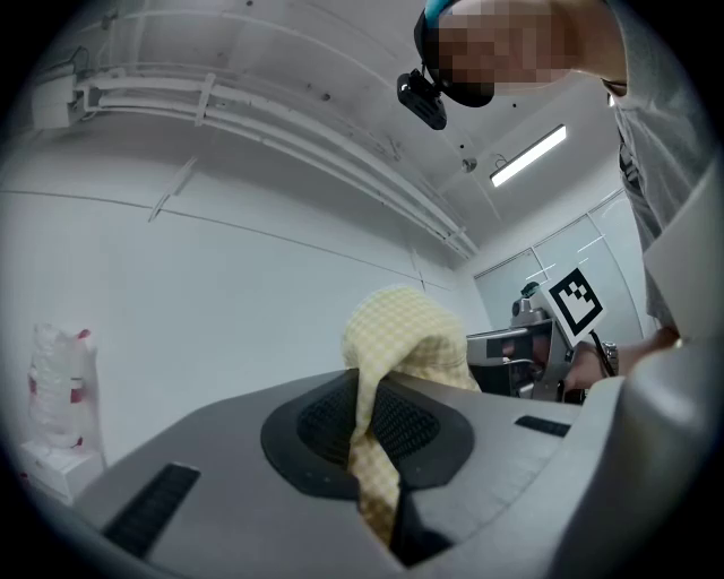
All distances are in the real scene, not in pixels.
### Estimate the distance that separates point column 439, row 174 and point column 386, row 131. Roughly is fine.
1.1 m

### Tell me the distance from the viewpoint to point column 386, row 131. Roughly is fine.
1.7 m

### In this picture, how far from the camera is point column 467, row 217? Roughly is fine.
2.7 m

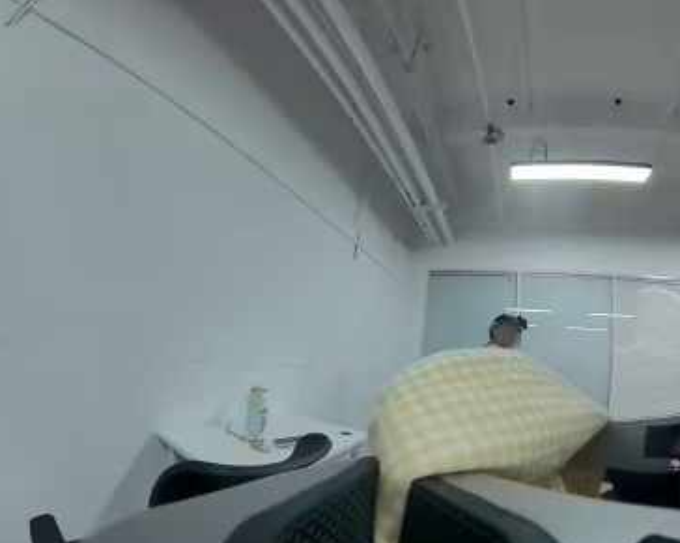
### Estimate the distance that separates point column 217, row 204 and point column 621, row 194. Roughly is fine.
3.9 m

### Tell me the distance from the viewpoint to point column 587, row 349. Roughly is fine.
2.1 m

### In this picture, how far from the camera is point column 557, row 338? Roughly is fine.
2.3 m

